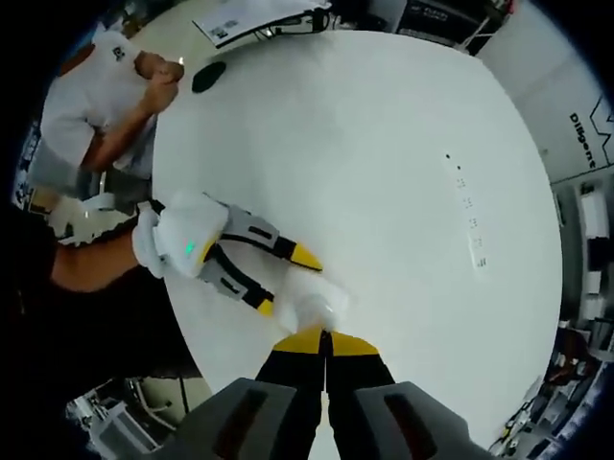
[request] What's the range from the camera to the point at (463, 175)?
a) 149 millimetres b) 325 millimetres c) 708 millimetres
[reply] b)
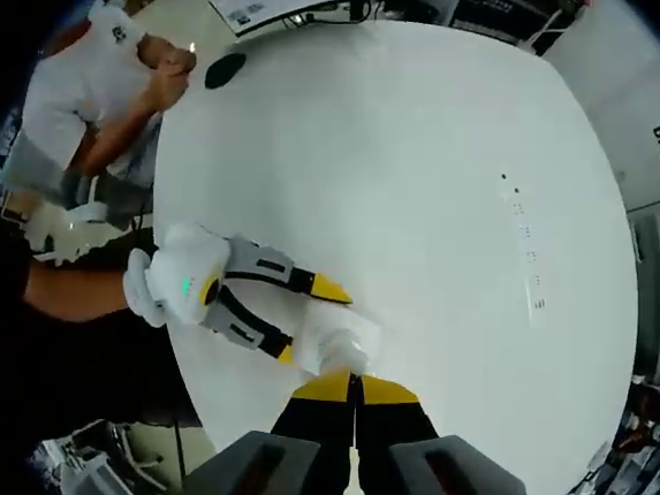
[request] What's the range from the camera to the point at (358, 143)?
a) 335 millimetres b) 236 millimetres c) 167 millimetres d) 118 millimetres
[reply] a)
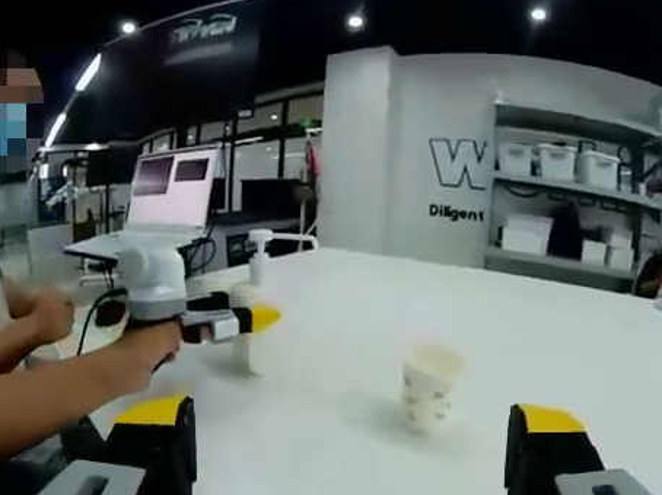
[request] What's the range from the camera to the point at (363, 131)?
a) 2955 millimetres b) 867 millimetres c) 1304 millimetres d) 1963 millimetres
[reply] a)
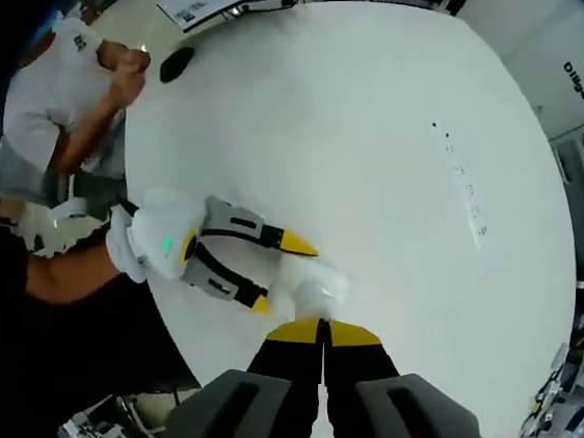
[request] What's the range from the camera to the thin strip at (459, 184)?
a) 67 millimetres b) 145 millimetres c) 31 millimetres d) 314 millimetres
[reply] d)
